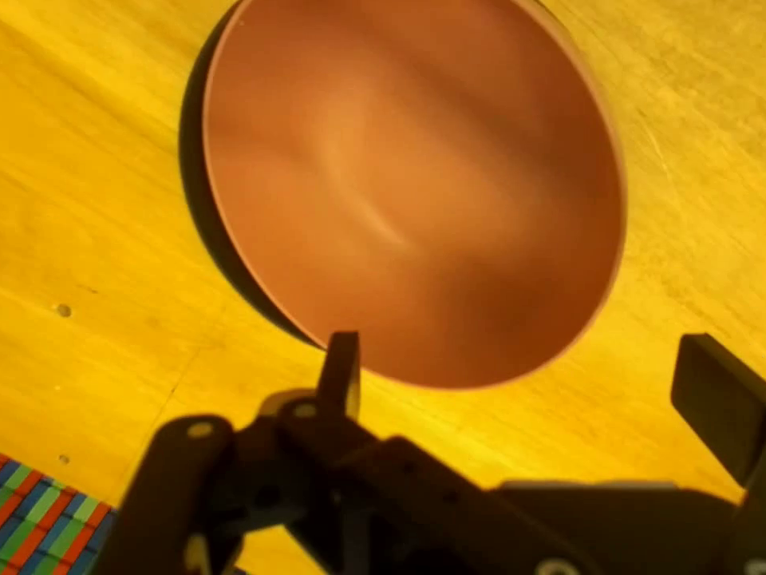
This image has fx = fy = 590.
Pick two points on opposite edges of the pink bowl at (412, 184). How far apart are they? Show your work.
Actual size ≈ 18.6 cm
Opposite edges: (189, 194), (624, 194)
Size in the image = 624 − 189 = 435 px
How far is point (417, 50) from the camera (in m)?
0.265
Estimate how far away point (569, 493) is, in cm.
9.5
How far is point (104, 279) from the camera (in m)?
0.350
